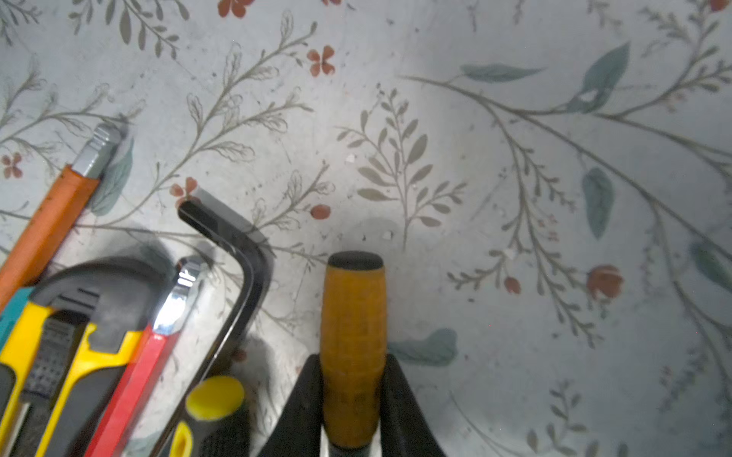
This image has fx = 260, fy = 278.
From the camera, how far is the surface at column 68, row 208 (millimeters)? That's 106 millimeters.
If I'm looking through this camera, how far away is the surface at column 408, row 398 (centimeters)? I'd say 7.1 centimeters.
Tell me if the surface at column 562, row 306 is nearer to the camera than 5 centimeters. no
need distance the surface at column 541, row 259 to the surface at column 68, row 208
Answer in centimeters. I get 18.7 centimeters.
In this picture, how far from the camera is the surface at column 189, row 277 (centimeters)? Close to 9.8 centimeters.
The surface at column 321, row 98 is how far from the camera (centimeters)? Roughly 10.2 centimeters from the viewpoint.
